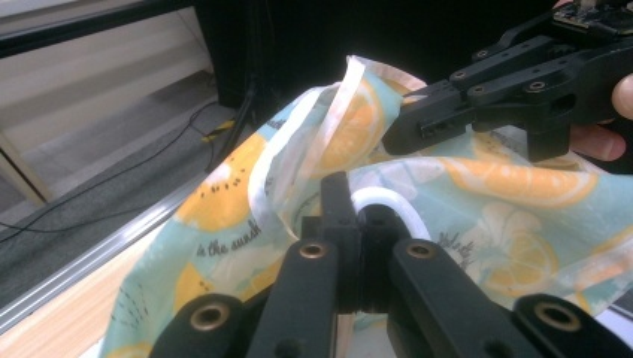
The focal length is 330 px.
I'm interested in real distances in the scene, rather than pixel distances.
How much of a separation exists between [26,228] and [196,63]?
1.018 meters

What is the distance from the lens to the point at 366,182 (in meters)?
0.124

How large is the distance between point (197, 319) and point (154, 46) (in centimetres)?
164.7

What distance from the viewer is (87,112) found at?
1.324 m

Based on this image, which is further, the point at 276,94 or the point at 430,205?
the point at 276,94

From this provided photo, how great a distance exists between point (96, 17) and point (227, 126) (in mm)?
944

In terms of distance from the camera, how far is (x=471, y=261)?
0.133 meters

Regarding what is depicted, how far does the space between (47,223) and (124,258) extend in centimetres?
115.1

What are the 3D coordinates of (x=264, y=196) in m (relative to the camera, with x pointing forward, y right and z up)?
(0.129, -0.021, -0.007)

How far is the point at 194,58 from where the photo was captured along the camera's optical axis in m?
1.625

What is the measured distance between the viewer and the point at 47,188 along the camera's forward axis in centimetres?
134.2

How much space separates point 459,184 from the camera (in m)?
0.124

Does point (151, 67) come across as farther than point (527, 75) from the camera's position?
Yes

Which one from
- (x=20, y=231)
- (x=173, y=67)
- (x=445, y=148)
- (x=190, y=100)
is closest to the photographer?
(x=445, y=148)

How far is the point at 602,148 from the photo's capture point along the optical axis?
0.165 meters

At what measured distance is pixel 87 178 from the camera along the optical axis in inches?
57.11

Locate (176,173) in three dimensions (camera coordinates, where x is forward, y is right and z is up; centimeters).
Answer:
(150.7, -65.2, 2.6)

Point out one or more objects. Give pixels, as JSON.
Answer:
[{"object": "cloth", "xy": [484, 194]}]
